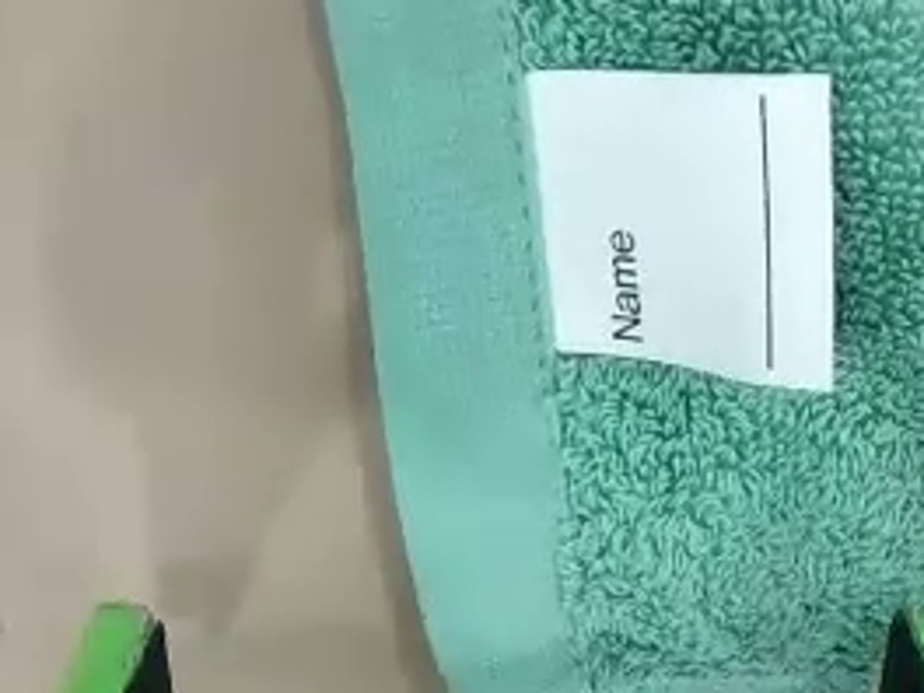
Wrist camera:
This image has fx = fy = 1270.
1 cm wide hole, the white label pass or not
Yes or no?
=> no
